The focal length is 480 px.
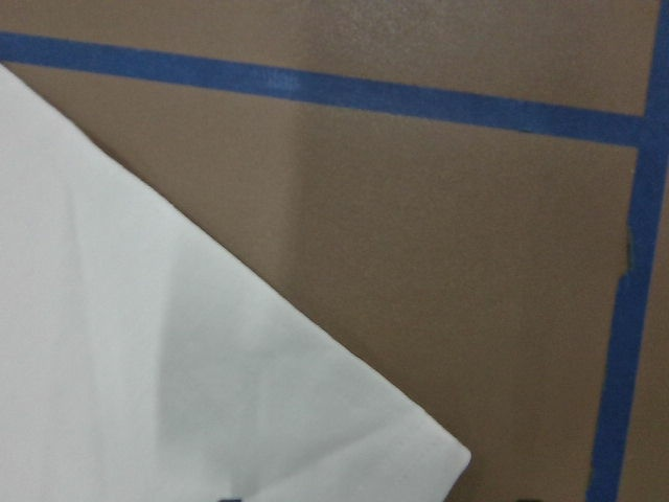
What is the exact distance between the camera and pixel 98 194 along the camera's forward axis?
162 mm

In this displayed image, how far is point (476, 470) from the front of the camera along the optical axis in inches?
6.16

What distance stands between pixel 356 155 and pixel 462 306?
60 millimetres

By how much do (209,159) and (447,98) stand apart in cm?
8.1

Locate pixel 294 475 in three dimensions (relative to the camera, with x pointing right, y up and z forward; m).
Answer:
(-0.014, -0.073, 0.157)

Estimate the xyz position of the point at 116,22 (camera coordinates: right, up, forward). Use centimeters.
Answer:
(-7.4, 7.7, 16.3)

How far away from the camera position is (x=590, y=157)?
15.6 centimetres

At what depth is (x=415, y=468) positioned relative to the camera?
15.4 cm

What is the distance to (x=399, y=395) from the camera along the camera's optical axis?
0.512ft

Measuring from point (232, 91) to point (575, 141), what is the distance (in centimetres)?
11.3

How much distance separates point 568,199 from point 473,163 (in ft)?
0.107

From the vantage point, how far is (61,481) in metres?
0.161

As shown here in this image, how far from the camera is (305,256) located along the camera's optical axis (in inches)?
6.28

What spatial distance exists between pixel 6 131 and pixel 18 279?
51 mm

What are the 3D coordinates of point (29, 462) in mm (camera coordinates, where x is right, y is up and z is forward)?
(-103, -72, 162)

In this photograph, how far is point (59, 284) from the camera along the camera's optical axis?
162mm

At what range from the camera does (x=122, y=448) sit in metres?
0.160

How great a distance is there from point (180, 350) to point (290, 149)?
0.249ft
